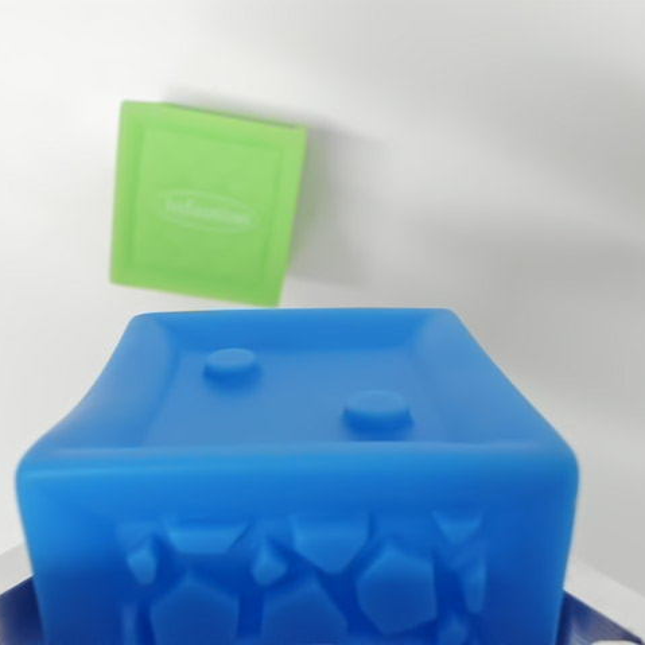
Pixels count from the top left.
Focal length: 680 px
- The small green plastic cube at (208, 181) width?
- approximately 5.4 centimeters
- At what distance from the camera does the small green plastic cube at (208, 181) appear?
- approximately 20.3 centimeters
